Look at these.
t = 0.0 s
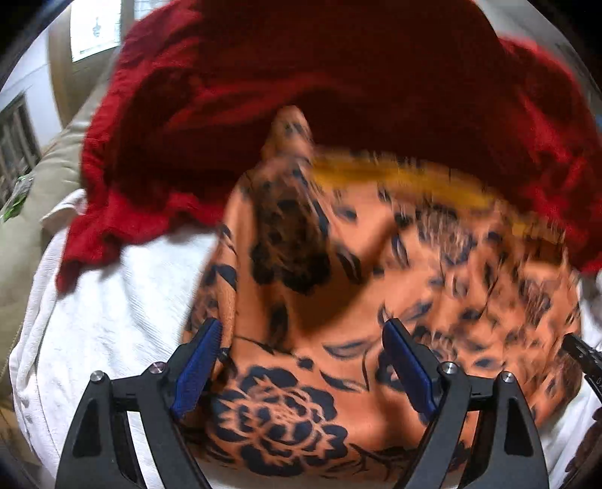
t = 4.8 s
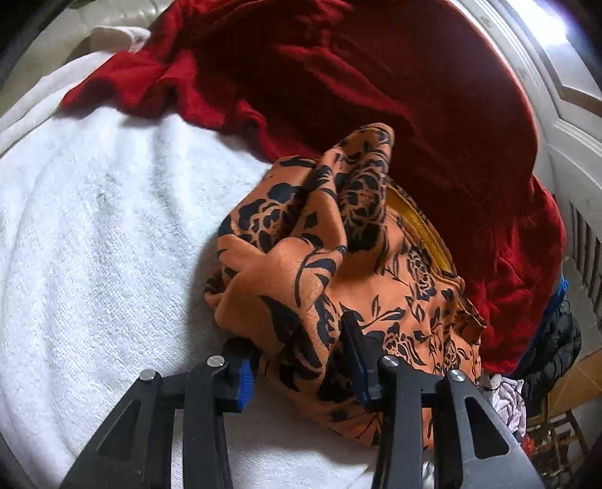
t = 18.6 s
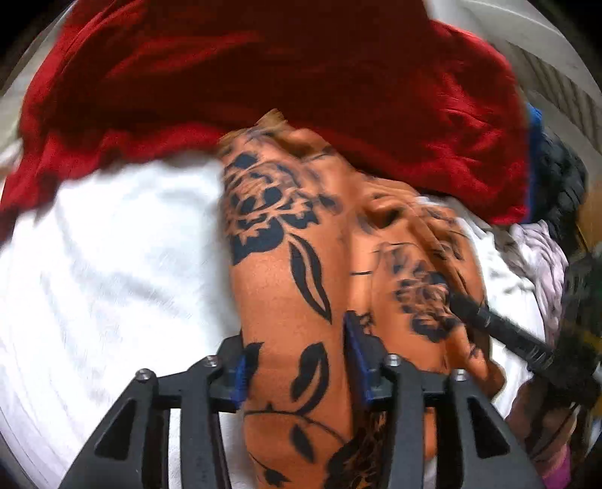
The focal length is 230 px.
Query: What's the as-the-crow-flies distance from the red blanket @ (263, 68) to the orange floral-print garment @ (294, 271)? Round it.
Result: Just about 24 centimeters.
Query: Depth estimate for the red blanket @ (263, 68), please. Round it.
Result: 19 centimeters.
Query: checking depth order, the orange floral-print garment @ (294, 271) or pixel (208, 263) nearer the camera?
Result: The orange floral-print garment @ (294, 271), by the look of it.
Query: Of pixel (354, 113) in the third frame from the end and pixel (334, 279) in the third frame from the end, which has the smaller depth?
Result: It looks like pixel (334, 279) in the third frame from the end is nearer.
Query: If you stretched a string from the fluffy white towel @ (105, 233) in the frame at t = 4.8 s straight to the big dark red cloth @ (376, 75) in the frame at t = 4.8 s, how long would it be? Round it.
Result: Looks like 33 centimeters.
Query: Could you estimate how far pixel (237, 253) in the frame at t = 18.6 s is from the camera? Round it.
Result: It's about 10 centimeters away.
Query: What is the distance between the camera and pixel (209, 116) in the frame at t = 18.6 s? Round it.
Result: Around 20 centimeters.
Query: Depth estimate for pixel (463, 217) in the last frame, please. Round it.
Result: The camera is 34 centimeters from pixel (463, 217) in the last frame.
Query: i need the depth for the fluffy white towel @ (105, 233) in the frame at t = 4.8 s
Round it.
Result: 9 centimeters.
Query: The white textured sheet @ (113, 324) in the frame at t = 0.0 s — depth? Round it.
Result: 13 centimeters from the camera.
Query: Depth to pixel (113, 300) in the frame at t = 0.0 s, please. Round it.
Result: Roughly 14 centimeters.
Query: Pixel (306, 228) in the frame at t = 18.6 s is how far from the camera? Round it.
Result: About 10 centimeters from the camera.
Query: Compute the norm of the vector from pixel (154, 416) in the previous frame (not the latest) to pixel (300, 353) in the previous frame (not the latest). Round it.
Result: Roughly 6 centimeters in a straight line.
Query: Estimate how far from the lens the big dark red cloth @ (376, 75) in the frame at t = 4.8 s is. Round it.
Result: Roughly 22 centimeters from the viewpoint.
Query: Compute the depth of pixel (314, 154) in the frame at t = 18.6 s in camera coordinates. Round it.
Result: About 15 centimeters from the camera.
